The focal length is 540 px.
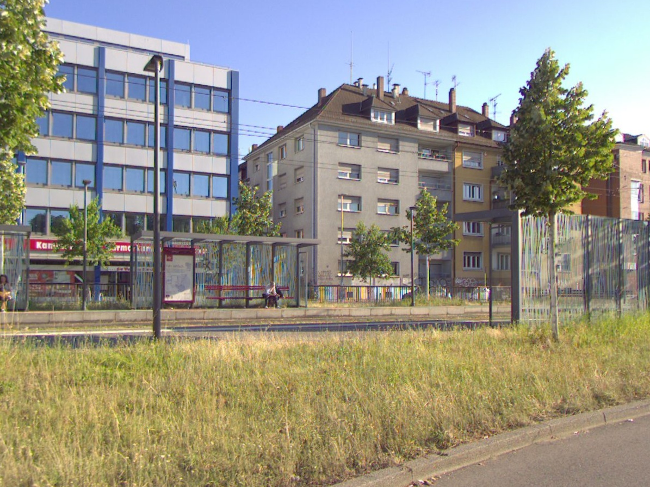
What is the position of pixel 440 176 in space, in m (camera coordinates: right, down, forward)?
(11.26, -6.37, 55.34)

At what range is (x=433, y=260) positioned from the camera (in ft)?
179

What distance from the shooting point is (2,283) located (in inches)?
667

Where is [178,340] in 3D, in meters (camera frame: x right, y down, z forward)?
(-2.25, 1.44, 7.99)

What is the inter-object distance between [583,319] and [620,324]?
722mm

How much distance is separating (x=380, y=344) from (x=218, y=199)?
34.3 m

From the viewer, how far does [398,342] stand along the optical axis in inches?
360

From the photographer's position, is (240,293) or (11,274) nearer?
(11,274)

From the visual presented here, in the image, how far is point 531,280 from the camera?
508 inches

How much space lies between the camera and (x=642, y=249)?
15.2 metres

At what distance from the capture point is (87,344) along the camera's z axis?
719 cm

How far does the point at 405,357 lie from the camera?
27.1ft

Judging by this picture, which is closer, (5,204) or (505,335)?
(505,335)

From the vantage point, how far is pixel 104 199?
37.0 m

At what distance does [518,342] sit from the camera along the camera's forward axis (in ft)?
33.5

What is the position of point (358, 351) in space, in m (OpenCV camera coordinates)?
(0.51, 1.64, 8.52)

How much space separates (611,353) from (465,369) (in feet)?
12.8

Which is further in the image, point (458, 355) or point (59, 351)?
point (458, 355)

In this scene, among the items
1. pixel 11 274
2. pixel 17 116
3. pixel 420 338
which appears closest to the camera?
pixel 17 116

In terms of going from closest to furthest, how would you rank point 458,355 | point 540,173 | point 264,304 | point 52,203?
point 458,355 → point 540,173 → point 264,304 → point 52,203

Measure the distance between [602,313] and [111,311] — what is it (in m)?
13.7

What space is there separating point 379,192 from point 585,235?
119 ft

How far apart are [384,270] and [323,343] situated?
34.4 metres
